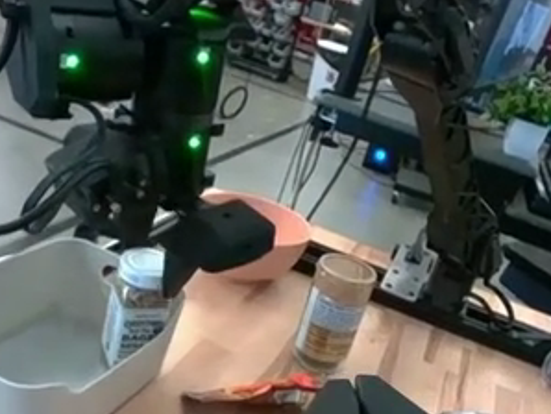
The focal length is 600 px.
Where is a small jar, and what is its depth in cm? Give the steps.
Position in the image: (139, 307)
Edge pixels: (107, 304), (168, 310)
Size in pixels = sqrt((168 - 107)^2 + (310 - 304)^2) = 61 px
True size ≈ 4.9 cm
Depth = focal length * true size / size in pixels = 600 * 4.9 / 61 = 48.2 cm
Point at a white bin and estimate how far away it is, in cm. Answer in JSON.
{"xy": [8, 403], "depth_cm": 38.0}
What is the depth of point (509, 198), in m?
1.18
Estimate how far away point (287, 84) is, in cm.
554.9
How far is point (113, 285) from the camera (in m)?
0.49
